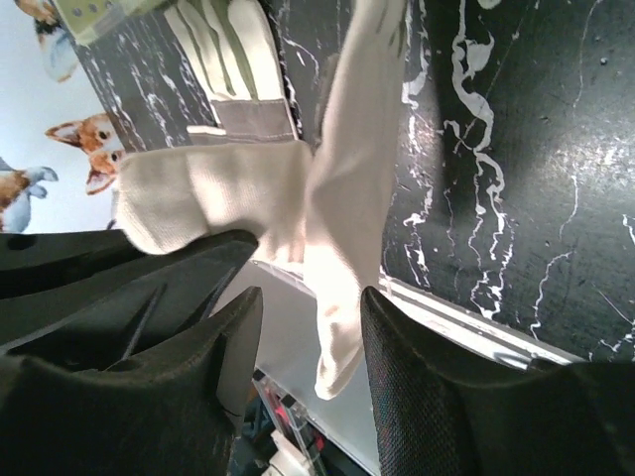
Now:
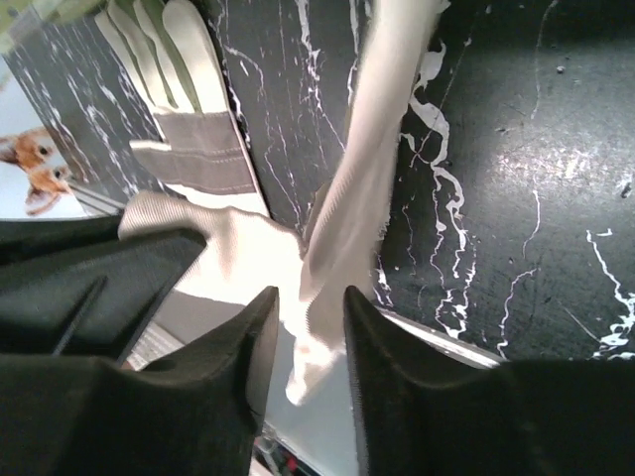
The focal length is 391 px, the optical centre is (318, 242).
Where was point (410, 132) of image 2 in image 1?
[455, 119]
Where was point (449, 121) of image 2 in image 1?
[494, 109]
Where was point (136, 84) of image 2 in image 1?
[197, 73]
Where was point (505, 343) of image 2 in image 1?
[538, 324]
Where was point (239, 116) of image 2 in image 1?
[293, 103]
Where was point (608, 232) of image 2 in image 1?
out of view
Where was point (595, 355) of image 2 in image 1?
[627, 337]
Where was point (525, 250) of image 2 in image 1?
[561, 233]
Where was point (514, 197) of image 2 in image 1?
[553, 182]
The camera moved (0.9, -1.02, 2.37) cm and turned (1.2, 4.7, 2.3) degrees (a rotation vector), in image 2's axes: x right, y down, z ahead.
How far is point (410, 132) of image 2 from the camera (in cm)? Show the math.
Match in image 1: (455, 119)
Lens distortion: small
With the camera's turn undone = (455, 119) rotated by (-1.2, -4.7, -2.3) degrees = (415, 126)
Disparity in y = 126 - 132 = -6 px, too small to triangulate
Estimated depth: about 22.3 cm
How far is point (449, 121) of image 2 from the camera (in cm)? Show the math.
Match in image 1: (494, 109)
Lens distortion: small
With the camera's turn undone = (494, 109) rotated by (-1.2, -4.7, -2.3) degrees = (451, 116)
Disparity in y = 116 - 121 = -5 px, too small to triangulate
Estimated depth: about 20.4 cm
